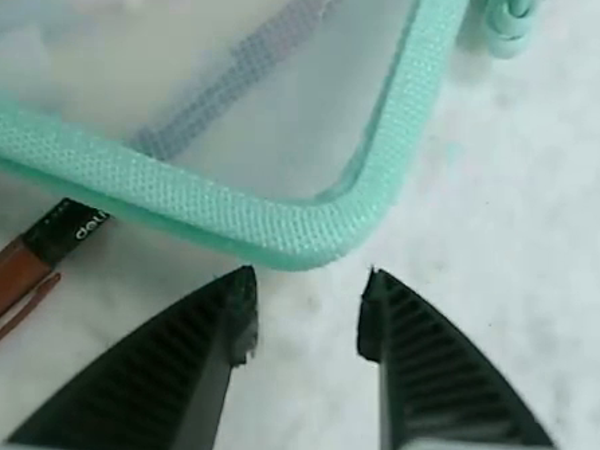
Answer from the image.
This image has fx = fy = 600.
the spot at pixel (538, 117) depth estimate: 168 mm
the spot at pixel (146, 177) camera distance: 123 mm
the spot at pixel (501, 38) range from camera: 163 mm
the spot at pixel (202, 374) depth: 103 mm
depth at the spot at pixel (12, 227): 158 mm
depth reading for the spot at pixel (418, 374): 101 mm
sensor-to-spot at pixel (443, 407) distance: 93 mm
